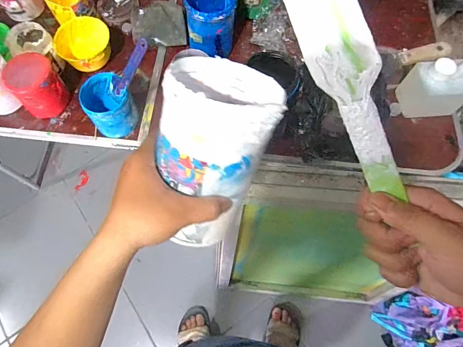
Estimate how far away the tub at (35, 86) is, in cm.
66.4
